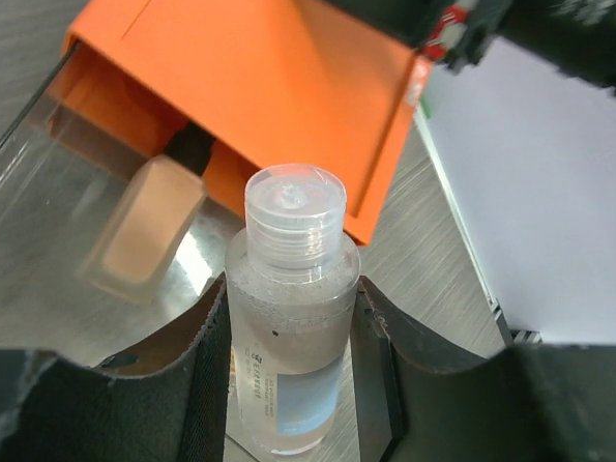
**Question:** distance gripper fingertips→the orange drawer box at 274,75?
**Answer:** about 10.5 centimetres

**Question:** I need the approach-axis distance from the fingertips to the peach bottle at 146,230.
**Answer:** about 4.1 centimetres

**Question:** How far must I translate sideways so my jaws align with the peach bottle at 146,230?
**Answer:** left by 7.1 centimetres

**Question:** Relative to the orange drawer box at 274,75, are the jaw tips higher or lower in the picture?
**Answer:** lower

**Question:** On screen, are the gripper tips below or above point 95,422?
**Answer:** above

